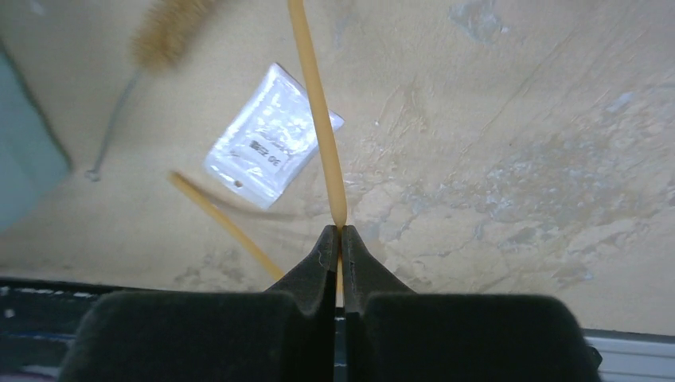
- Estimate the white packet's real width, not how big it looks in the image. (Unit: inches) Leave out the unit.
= 2
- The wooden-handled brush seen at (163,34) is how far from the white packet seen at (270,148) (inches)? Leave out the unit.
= 4
